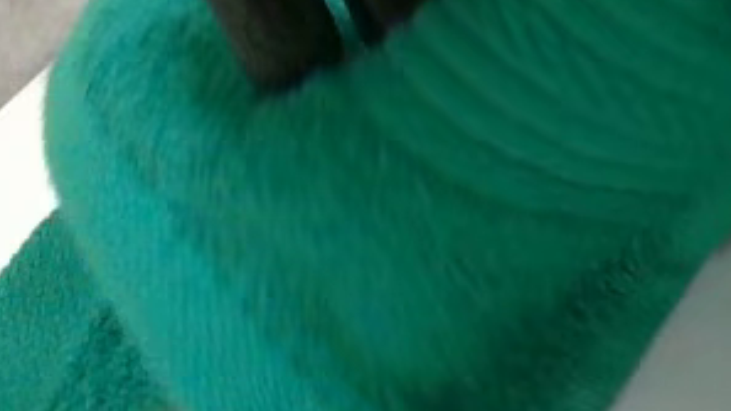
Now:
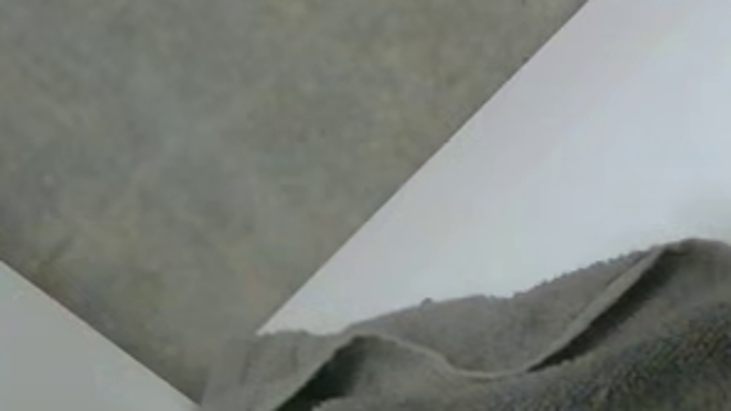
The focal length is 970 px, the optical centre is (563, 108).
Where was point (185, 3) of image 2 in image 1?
out of view
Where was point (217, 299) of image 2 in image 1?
out of view
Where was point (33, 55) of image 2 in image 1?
out of view
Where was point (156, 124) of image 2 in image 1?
out of view
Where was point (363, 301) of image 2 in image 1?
out of view
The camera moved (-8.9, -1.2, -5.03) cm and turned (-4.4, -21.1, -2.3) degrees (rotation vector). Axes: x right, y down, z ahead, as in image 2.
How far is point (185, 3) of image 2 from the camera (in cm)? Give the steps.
Match in image 1: out of view, so can't triangulate
Depth ~ 62.8 cm
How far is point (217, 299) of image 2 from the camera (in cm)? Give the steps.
Match in image 1: out of view, so can't triangulate
Depth ~ 67.8 cm
